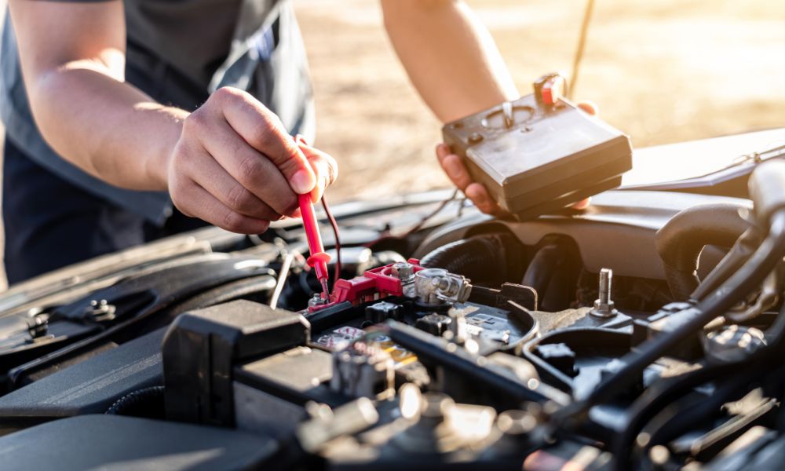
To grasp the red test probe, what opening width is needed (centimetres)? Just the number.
1.1
